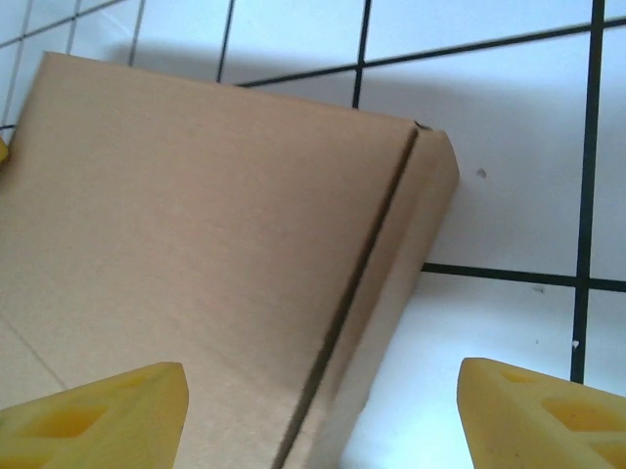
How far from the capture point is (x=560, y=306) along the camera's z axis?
0.140 meters

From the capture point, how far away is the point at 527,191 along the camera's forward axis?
0.152 meters

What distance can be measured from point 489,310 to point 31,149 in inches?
10.95

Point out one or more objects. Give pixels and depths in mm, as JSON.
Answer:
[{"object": "box", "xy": [196, 225], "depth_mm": 164}]

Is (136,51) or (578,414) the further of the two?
(136,51)

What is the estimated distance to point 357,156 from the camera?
0.436ft

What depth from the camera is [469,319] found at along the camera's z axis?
155 millimetres

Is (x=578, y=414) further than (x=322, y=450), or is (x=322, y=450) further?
(x=322, y=450)

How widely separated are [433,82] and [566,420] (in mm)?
151

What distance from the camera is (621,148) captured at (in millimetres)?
139

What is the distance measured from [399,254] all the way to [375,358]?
0.168 ft

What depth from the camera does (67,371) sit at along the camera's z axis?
0.190 meters

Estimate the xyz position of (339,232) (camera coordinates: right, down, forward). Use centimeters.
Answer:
(0.9, -0.2, 13.1)

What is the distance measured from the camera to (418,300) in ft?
0.544

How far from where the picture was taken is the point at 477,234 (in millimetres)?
158

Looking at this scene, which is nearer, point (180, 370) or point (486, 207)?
point (180, 370)

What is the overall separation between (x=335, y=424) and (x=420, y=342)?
5.0cm

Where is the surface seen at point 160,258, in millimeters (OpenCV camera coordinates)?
(-67, 9, 170)
